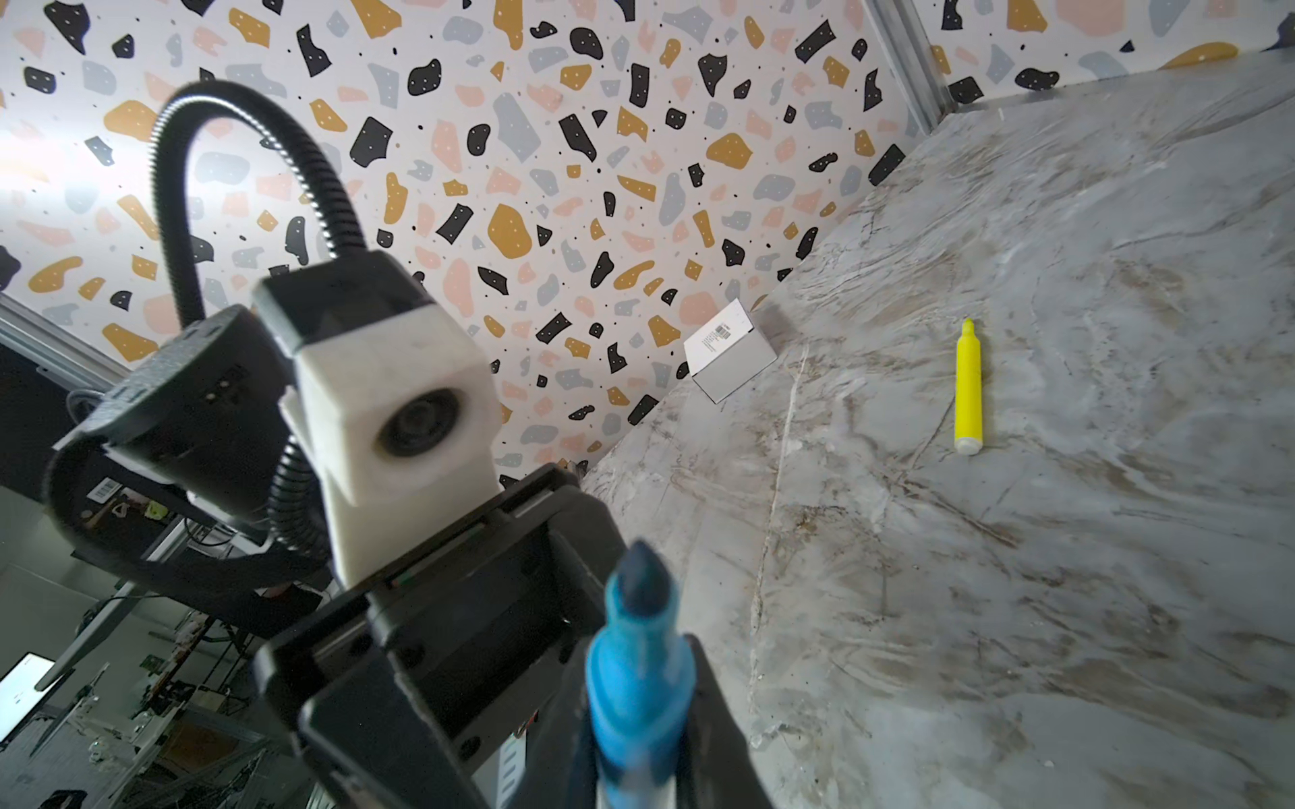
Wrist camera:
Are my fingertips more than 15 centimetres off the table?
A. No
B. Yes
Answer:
B
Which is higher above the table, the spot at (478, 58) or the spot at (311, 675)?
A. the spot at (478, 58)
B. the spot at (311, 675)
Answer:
A
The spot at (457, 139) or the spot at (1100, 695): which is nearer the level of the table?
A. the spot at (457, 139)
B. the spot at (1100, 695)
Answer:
B
